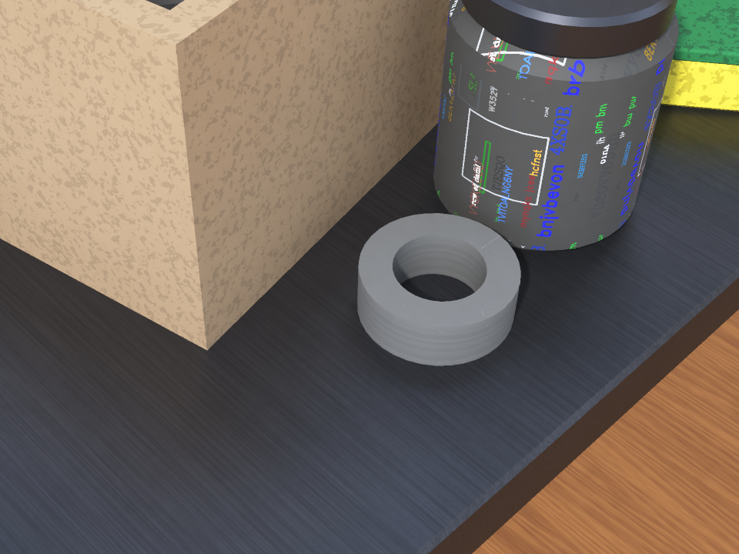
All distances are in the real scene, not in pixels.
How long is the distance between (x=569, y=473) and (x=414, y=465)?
3.060 feet

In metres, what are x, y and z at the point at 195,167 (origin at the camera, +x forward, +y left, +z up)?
(0.331, 0.050, 0.032)

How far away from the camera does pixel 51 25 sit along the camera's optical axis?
1.060 ft

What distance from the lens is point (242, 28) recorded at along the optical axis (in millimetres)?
321

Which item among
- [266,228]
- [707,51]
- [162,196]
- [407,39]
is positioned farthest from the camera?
[707,51]

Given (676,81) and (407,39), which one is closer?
(407,39)

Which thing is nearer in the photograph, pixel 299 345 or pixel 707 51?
pixel 299 345

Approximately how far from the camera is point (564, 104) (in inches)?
14.50

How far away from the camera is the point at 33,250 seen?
1.342ft

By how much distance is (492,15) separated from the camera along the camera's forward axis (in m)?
0.36

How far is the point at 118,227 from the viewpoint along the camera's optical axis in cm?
36.8

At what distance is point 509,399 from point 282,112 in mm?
117

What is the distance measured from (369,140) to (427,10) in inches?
2.05

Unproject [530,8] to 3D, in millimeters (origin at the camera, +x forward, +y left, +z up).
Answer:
(354, -50, 83)

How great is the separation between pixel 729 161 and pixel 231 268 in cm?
21.5

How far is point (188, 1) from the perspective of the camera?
31.3 cm

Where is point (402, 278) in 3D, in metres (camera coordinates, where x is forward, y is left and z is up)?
(0.407, -0.012, 0.000)

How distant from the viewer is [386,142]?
43.8 centimetres

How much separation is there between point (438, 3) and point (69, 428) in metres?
0.20

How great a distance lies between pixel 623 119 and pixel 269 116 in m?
0.12

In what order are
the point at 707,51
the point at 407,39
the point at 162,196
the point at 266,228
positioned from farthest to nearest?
the point at 707,51, the point at 407,39, the point at 266,228, the point at 162,196

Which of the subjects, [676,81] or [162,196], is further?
[676,81]

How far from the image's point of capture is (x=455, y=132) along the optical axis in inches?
15.84
